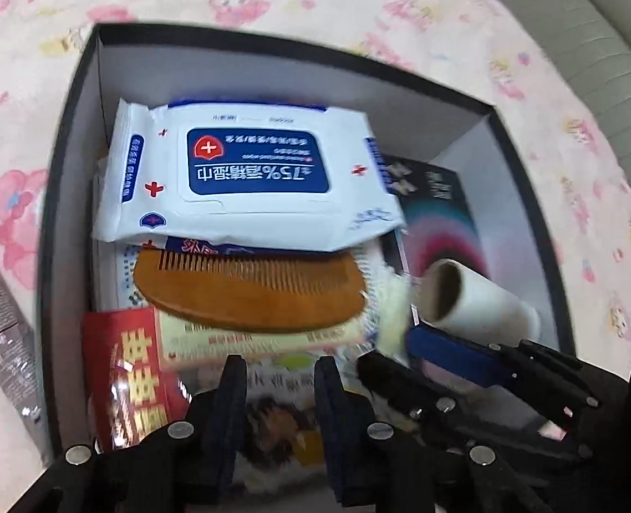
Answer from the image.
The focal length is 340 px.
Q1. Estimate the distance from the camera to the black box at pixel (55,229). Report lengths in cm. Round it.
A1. 9 cm.

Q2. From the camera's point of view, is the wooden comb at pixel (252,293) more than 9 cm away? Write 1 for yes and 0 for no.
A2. 1

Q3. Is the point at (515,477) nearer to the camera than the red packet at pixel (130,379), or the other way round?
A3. The point at (515,477).

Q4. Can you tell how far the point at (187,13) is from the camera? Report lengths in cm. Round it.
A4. 26 cm.

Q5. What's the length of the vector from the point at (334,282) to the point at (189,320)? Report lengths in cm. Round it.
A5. 8 cm.

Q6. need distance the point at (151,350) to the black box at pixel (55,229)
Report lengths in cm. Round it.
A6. 7 cm.

